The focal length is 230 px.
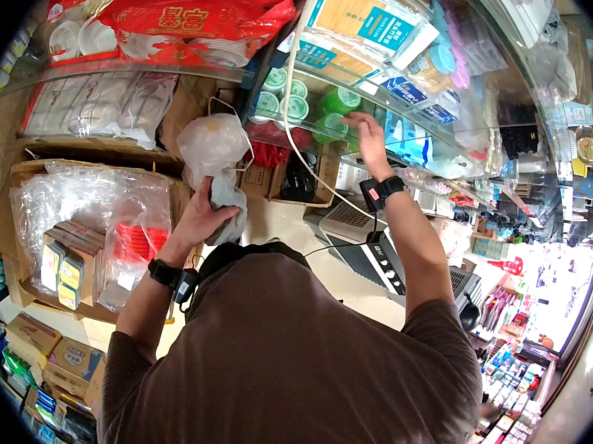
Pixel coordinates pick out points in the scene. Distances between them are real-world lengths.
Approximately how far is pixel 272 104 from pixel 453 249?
153.3 cm

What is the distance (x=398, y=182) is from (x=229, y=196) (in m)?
0.348

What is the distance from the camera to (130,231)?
450 millimetres

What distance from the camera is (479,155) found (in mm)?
357

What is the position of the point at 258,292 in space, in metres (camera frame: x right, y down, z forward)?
(-0.063, 0.118, 0.364)

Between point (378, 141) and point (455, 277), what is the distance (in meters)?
1.421

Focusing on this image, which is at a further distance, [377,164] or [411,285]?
[377,164]

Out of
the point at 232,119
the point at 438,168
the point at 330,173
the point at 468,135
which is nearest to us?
the point at 468,135

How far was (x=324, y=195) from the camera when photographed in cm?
101.5

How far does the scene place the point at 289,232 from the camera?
153.3cm

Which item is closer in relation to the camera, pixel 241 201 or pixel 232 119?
pixel 241 201

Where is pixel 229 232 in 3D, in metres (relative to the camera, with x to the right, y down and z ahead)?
(-0.134, 0.020, 0.445)

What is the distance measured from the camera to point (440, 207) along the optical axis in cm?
114.7

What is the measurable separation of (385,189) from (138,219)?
1.920 ft

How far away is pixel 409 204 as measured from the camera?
16.44 inches

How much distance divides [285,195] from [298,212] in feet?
1.564

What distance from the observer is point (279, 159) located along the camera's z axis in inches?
34.31

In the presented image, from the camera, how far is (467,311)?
43.35 inches

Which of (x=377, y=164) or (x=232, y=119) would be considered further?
(x=232, y=119)

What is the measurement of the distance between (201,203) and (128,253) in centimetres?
26.2

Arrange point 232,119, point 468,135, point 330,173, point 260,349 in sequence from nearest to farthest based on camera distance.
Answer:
point 260,349, point 468,135, point 232,119, point 330,173

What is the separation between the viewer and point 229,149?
0.554m

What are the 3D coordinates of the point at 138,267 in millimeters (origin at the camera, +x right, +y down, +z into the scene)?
(-380, 109, 440)
